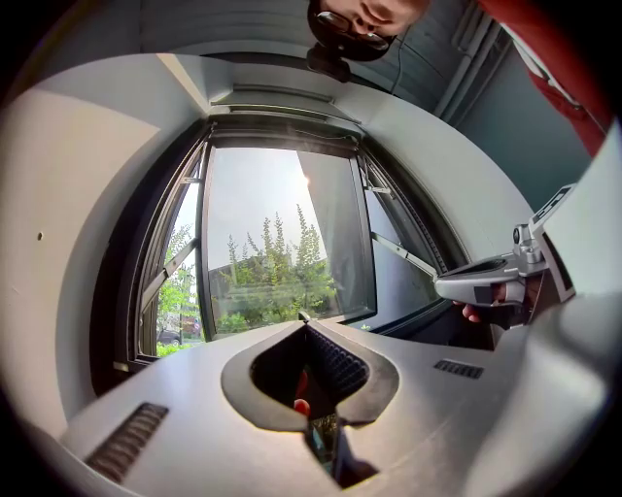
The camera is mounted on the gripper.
Q: Next, the distance between the point at [431, 335] and the point at [238, 197]. Give it in millimetres. Roughly is fine.
A: 697 mm
Q: For this image, determine the depth of the point at [279, 168]. Give it in millimetres. Roughly is fine.
A: 570 mm
Q: What distance is the point at [238, 197] from the camera at? Give it in millimetres. Roughly is fine.
A: 508 mm
Q: How far away does the point at [265, 178] sit from the point where this was shot? Give it in millimetres. Roughly is fine.
A: 548 mm
Q: Order the point at [443, 227] and the point at [205, 314] by distance to the camera: which is closest?
A: the point at [443, 227]
Q: For this image, determine the depth of the point at [431, 335]. Give it in millimetres. Roughly is fine.
A: 221 mm
Q: Could you work out the distance between the point at [268, 297] and the point at [265, 178]? Give it in millimetres. Roughly is fine.
A: 467 mm
